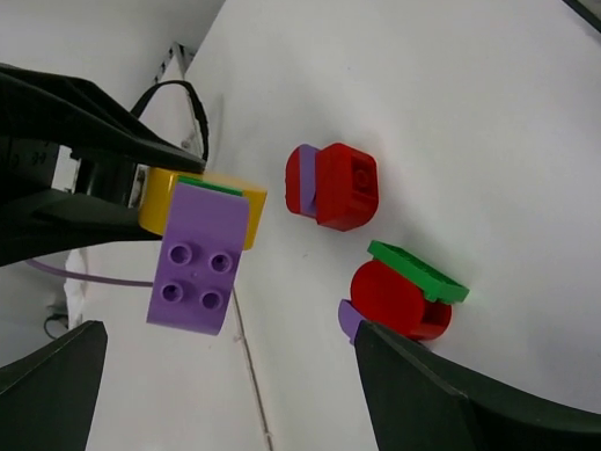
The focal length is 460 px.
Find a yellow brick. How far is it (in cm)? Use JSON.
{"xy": [162, 179], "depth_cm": 22.0}
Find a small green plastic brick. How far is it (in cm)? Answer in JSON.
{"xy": [440, 288], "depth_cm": 27.6}
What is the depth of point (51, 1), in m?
0.70
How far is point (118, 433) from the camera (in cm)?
70.6
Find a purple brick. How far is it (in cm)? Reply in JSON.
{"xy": [209, 219], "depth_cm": 17.9}
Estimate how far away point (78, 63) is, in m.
0.79
